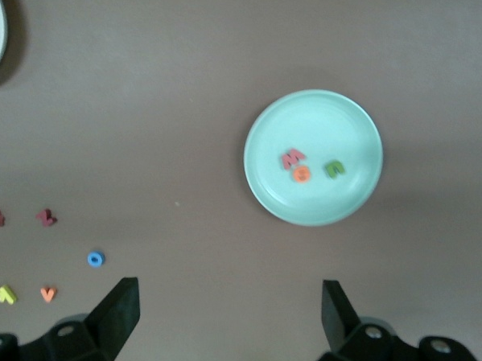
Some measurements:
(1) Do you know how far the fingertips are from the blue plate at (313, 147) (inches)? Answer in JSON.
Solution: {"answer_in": 13.1}
